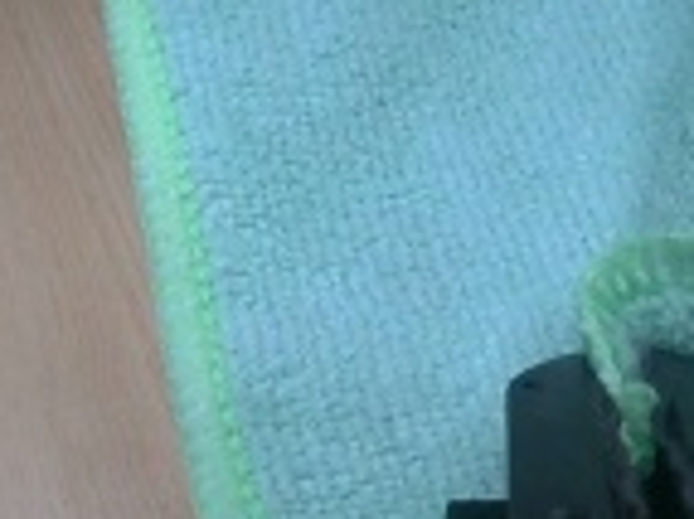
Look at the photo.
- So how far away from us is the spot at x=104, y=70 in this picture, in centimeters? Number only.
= 19.0
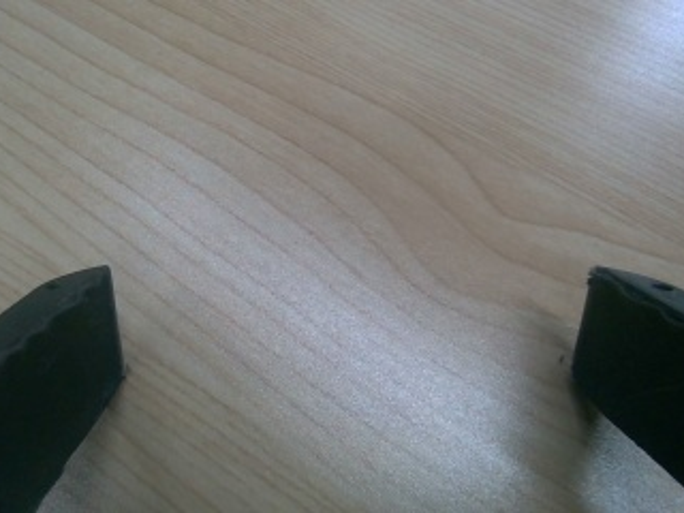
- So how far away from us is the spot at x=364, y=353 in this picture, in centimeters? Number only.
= 9.8
